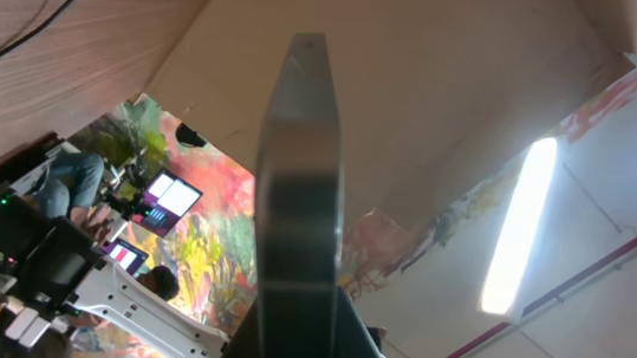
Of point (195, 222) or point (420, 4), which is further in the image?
point (195, 222)

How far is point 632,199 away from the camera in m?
2.295

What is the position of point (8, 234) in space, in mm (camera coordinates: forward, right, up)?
(428, -366, -66)

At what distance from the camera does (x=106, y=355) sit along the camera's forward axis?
315.3 cm

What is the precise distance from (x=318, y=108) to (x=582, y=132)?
265.9 centimetres

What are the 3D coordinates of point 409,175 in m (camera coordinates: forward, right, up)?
(1.028, 0.238, 0.010)

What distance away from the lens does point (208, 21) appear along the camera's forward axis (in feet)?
2.732

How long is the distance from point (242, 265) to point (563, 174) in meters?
2.360

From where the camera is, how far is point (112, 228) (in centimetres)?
192.9

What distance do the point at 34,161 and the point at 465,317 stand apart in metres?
2.822

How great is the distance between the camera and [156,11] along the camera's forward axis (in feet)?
1.788

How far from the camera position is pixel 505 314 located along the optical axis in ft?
8.383

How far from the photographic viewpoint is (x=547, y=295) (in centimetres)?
244.8

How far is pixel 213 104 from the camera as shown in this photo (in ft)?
3.038

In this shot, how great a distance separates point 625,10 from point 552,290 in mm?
2171

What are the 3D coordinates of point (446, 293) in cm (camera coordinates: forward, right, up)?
(282.1, 91.5, -82.6)

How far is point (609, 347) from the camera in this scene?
7.479ft

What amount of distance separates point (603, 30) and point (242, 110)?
812 millimetres

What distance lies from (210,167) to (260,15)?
6.533 ft

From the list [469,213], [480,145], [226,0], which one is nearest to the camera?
[226,0]

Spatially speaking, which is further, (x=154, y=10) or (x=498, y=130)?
(x=498, y=130)

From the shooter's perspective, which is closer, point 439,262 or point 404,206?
point 404,206

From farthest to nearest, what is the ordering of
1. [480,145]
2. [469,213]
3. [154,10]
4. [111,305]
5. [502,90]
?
[469,213] > [480,145] > [502,90] > [154,10] > [111,305]
